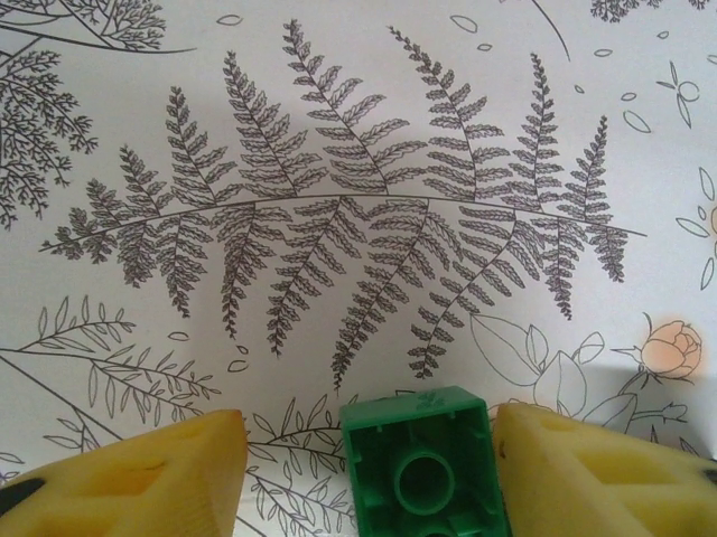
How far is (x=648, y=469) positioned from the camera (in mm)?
66

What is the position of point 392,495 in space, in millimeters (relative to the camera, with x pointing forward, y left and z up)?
(100, -7, -52)

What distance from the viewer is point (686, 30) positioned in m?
0.136

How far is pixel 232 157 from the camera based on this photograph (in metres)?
0.118

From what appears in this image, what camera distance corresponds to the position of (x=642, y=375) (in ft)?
0.405

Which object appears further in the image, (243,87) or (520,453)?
(243,87)

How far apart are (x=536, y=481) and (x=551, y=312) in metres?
0.060

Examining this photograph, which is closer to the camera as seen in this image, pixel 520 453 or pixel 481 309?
pixel 520 453

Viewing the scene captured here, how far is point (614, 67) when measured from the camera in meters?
0.132

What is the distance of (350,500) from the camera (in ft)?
0.368

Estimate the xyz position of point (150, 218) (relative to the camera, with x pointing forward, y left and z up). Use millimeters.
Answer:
(114, 56, 13)

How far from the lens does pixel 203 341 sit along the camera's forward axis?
113 millimetres

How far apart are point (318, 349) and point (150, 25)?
0.101 metres

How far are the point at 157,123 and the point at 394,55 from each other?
0.227 ft

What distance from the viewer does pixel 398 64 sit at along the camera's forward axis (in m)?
0.125

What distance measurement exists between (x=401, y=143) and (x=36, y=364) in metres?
0.111
